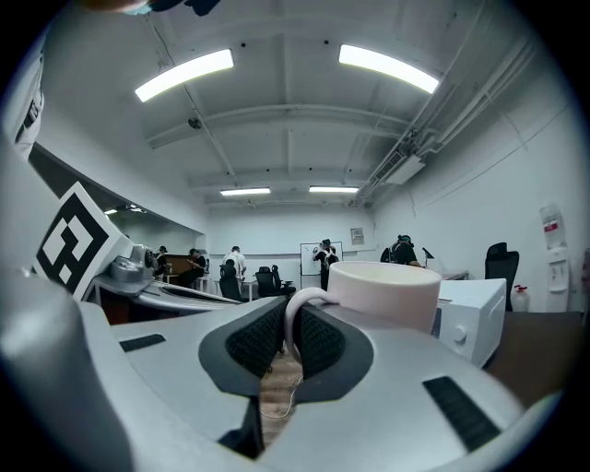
- the spot at x=200, y=121 depth estimate: 1.40 metres
- the spot at x=286, y=116 vs the spot at x=323, y=218 nearer: The spot at x=286, y=116
- measured depth of the spot at x=351, y=197: 4.23 metres
- proximity winner the spot at x=421, y=232 vs the spot at x=194, y=136: The spot at x=194, y=136
- the spot at x=349, y=123 camera distance: 2.00 metres
- Distance (the spot at x=351, y=197, the spot at x=421, y=232): 2.29 metres
